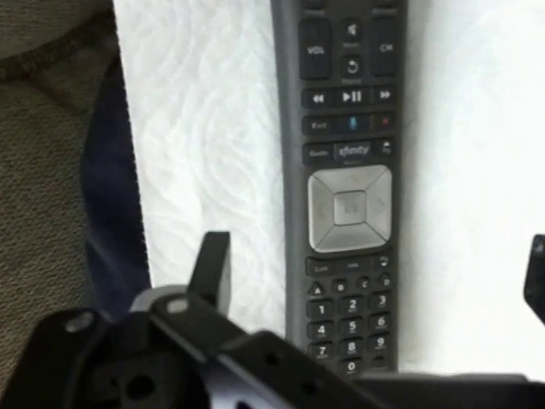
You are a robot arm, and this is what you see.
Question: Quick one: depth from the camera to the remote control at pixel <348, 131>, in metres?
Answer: 0.204 metres

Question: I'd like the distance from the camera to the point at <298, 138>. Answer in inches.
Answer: 8.0 inches

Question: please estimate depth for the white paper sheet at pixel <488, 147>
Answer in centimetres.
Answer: 22.0 centimetres

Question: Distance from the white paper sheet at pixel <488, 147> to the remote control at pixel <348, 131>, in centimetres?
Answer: 6.1 centimetres

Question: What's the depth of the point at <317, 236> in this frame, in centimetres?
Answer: 21.7 centimetres

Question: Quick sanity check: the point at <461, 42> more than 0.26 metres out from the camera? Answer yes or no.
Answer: no

